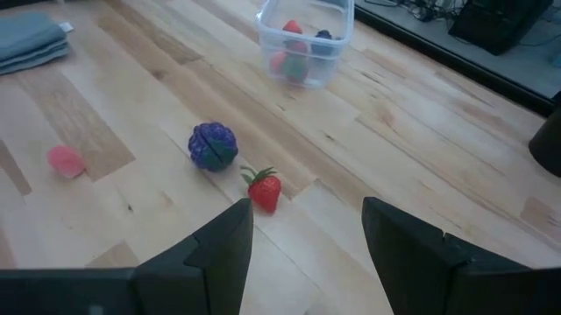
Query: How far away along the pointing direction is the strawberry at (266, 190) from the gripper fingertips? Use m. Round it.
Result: 0.15 metres
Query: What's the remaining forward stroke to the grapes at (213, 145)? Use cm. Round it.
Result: 17 centimetres
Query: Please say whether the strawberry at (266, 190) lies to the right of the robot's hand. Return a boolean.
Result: False
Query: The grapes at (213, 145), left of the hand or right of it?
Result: Left
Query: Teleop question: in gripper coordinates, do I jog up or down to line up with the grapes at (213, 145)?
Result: Down
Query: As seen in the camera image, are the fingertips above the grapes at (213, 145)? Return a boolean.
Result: False
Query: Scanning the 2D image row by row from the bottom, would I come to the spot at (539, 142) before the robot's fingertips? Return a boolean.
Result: False
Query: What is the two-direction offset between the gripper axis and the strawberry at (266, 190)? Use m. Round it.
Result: 0.03 metres left and 0.07 metres down
